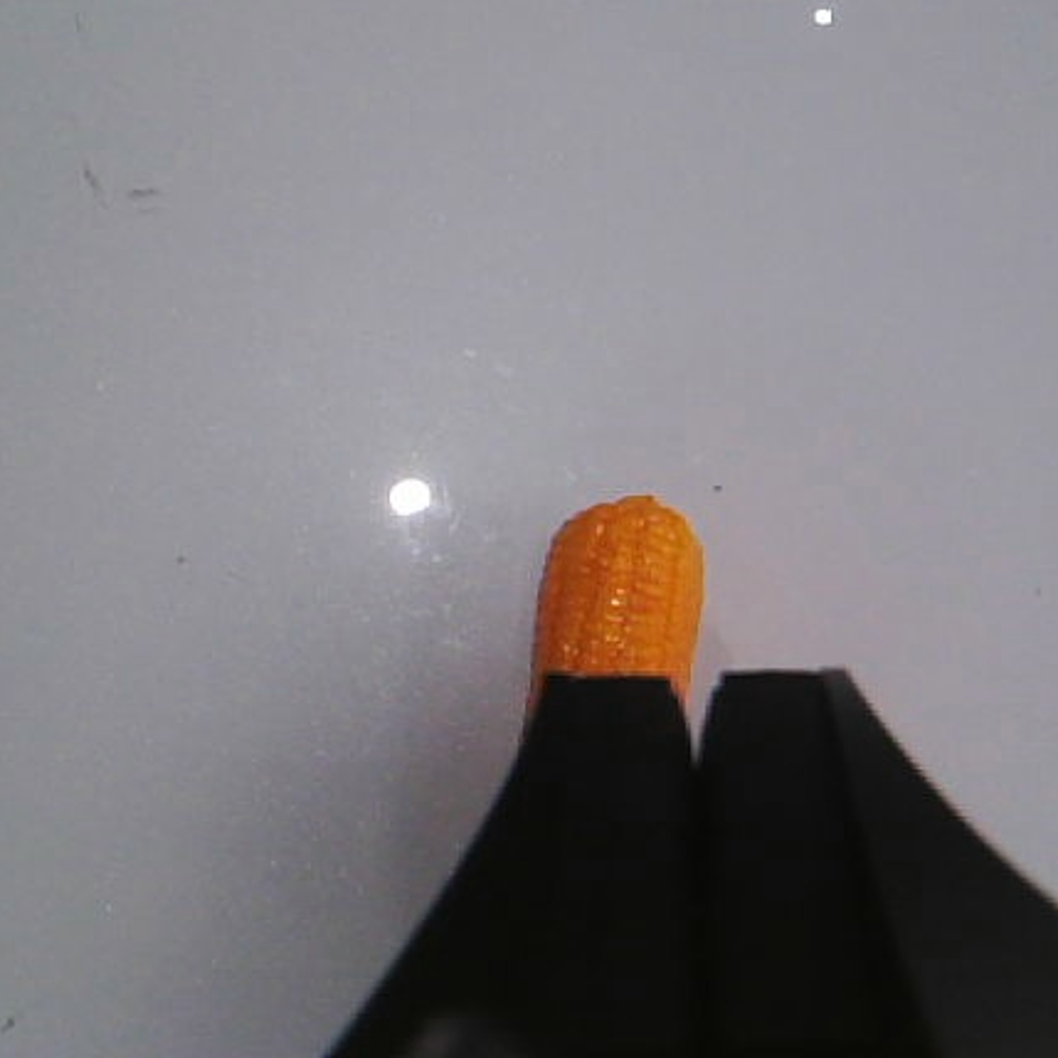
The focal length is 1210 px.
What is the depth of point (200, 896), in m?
0.312
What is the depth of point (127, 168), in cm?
45.4
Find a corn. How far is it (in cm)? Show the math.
Location: (622, 575)
Opposite edges: (541, 594), (701, 606)
Size in the image = √((701 − 541)² + (606 − 594)²) = 160 px
Physical size ≈ 4.2 cm
Distance from the camera = focal length × physical size / size in the image = 1210 × 4.2 / 160 = 31.8 cm
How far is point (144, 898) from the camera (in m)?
0.312
